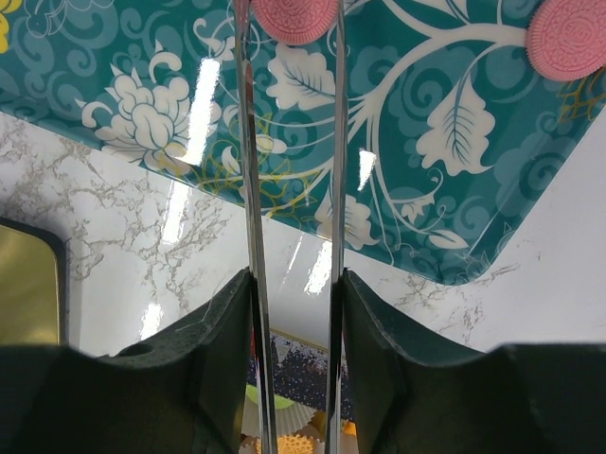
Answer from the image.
the tray at [426, 189] depth:
22 centimetres.
depth offset the surface at [534, 240] relative to the pink cookie at [289, 21]:
5 centimetres.
nearest pick (the surface at [584, 53], the surface at [130, 216]):
The surface at [584, 53].
far object the surface at [29, 283] vs the surface at [57, 23]:
The surface at [29, 283].
depth of the surface at [180, 135]:
22 centimetres.
the surface at [472, 53] depth value:
19 centimetres.
measured distance the surface at [29, 283] to the pink cookie at [289, 21]:
25 centimetres.
